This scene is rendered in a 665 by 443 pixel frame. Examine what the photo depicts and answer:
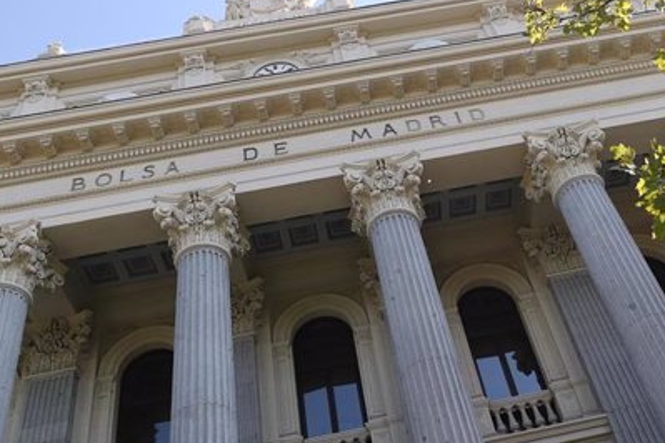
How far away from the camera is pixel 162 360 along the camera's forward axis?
17315 mm

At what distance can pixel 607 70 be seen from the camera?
1554 centimetres

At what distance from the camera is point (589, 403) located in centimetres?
1426

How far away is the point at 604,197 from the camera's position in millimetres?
13606

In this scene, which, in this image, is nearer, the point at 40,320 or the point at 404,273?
the point at 404,273

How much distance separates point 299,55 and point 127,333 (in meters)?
6.95

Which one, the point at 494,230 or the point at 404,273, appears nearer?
the point at 404,273

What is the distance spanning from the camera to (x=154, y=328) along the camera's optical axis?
681 inches

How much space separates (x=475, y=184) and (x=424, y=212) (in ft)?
3.92

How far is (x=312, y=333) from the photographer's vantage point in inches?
670

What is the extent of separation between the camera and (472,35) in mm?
18117

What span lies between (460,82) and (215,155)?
4.84 metres

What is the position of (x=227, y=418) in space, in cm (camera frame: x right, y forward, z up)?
(-147, 1186, -279)

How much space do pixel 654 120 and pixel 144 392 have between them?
11.2 metres

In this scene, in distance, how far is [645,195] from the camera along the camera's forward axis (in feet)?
25.6

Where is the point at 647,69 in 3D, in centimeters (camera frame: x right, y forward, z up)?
(613, 1550, 297)

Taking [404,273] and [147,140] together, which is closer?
[404,273]

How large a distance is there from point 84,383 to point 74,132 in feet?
15.9

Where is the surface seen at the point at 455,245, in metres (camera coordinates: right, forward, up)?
(2.63, 17.32, -0.51)

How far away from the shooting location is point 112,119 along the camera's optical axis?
15531 mm

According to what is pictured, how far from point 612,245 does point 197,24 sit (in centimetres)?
1215
